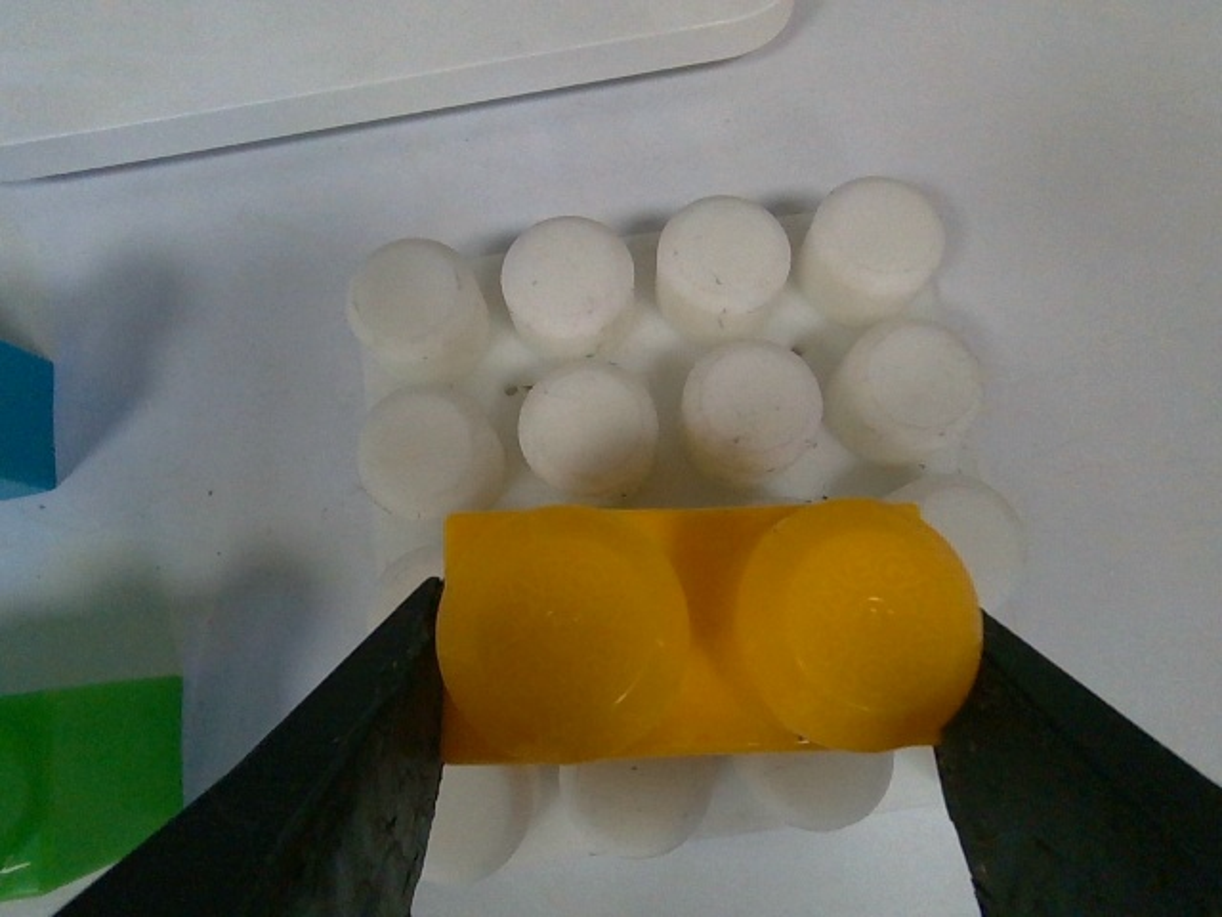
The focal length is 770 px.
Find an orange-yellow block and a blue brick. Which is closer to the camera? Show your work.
Orange-yellow block: at (753, 629), depth ≈ 7.8 cm
Blue brick: at (27, 377), depth ≈ 16.5 cm
Comparison: 7.8 < 16.5
Closer: orange-yellow block
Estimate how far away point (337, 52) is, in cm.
17.7
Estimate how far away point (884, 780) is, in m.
0.126
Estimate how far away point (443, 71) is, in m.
0.177
